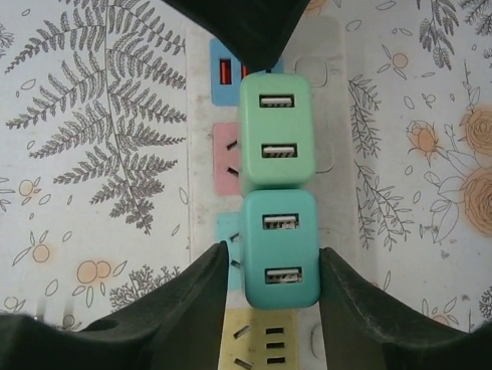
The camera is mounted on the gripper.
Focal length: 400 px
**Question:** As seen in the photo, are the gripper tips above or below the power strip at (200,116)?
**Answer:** below

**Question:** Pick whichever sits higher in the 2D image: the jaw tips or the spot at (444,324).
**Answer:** the jaw tips

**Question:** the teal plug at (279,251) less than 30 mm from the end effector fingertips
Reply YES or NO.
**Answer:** YES

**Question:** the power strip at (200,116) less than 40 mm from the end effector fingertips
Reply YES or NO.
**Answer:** NO

